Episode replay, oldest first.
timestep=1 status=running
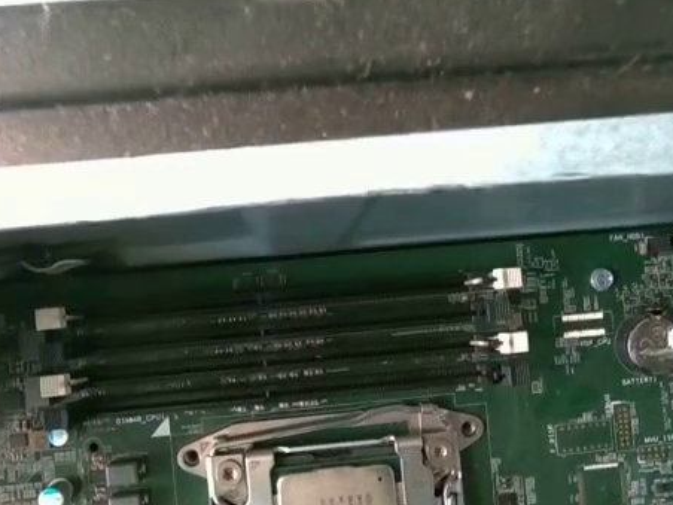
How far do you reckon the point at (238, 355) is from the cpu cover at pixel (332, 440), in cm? It's about 4.2 cm.
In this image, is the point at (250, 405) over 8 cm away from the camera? Yes.
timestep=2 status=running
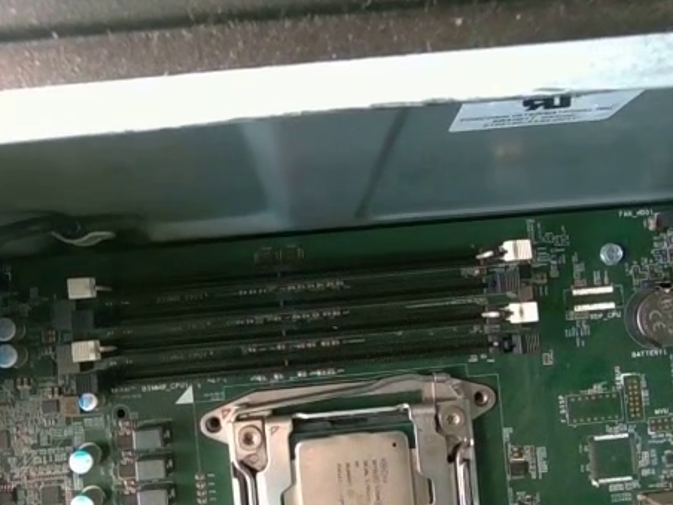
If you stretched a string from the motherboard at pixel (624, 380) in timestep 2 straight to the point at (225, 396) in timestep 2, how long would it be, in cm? 14.2 cm or so.
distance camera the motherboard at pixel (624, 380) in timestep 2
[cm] About 20.8 cm.
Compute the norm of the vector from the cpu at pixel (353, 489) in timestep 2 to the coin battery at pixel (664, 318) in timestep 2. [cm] The distance is about 12.3 cm.
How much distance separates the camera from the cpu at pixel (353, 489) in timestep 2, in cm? Around 19.2 cm.
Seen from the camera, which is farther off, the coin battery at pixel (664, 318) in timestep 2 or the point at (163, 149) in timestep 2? The coin battery at pixel (664, 318) in timestep 2.
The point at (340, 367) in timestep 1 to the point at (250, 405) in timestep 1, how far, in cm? Around 3.3 cm, point to point.
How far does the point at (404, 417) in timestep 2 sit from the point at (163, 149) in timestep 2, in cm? Close to 12.5 cm.
